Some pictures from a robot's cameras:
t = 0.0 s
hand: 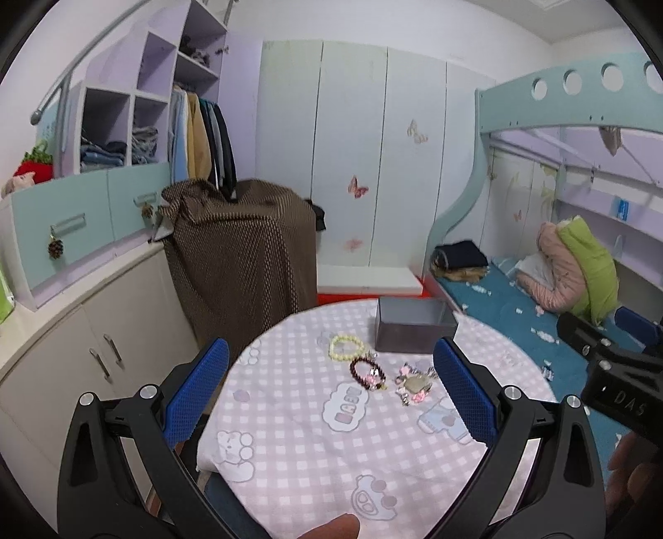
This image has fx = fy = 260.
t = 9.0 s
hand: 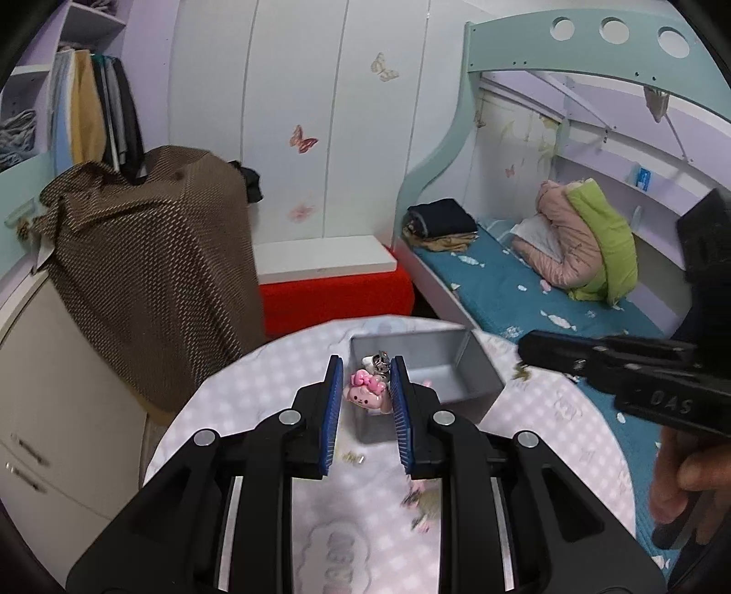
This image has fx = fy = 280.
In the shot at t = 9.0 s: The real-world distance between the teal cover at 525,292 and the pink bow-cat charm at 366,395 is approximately 45.3 in.
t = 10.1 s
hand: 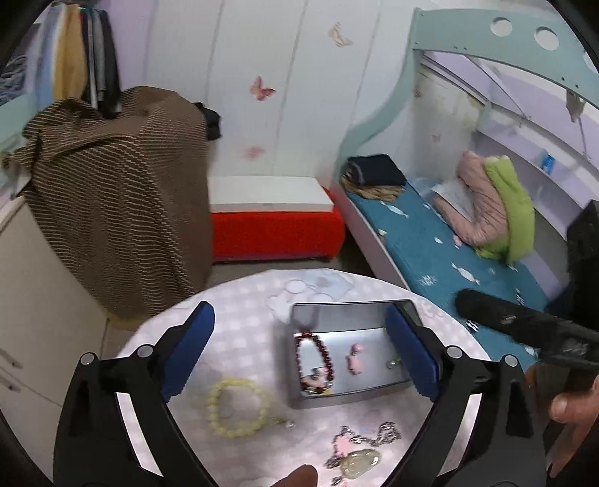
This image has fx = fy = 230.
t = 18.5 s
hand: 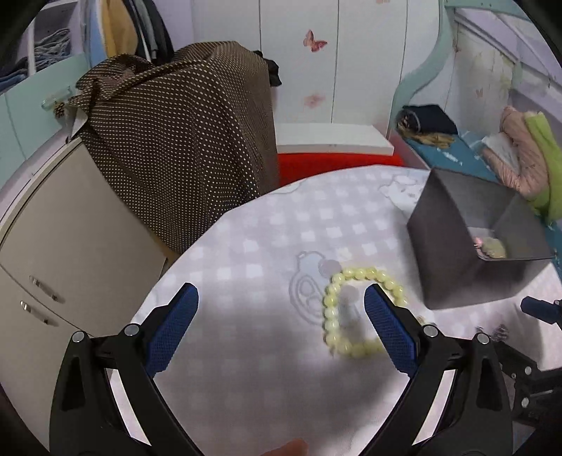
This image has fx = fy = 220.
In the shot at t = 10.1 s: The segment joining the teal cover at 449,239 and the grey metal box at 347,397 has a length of 45.3 in.
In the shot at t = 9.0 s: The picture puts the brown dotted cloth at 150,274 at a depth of 18.5 in.
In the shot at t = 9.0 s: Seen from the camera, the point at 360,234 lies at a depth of 56.5 in.
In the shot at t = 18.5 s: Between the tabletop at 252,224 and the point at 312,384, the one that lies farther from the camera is the tabletop at 252,224.
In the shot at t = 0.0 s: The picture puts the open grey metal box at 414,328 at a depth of 15.9 in.
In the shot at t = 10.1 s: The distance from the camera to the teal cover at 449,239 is 40.5 in.
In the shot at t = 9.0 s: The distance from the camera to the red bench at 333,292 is 45.5 in.
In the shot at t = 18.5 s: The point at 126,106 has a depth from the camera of 14.6 in.
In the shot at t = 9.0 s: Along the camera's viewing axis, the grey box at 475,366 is 11.7 in out.
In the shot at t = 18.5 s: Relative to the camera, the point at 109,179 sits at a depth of 20.5 in.
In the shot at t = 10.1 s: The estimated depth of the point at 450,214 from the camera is 44.0 in.
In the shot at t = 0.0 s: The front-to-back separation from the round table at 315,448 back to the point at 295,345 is 7.5 in.
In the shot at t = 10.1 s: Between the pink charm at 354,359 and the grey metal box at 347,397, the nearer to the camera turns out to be the grey metal box.
